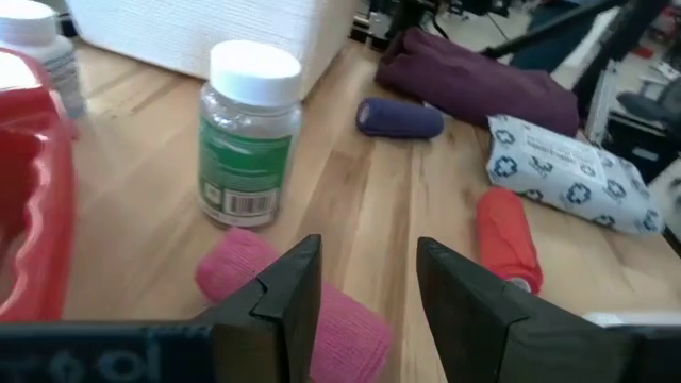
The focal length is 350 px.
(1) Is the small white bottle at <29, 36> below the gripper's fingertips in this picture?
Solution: No.
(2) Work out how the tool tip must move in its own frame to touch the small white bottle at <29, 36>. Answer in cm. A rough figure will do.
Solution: Measured from the fingertips in the gripper frame, the small white bottle at <29, 36> lies 23 cm to the left, 8 cm up and 16 cm forward.
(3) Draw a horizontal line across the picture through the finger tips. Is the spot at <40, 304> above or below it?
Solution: In the picture, the spot at <40, 304> is below the finger tips.
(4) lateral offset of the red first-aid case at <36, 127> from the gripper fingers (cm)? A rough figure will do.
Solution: The lateral move that lines the hand up with the red first-aid case at <36, 127> is 17 cm to the left.
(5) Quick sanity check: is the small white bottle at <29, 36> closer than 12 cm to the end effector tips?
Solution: No.
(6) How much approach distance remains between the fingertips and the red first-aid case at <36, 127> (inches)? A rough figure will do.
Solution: The along-axis distance from the fingertips to the red first-aid case at <36, 127> works out to 3 in.
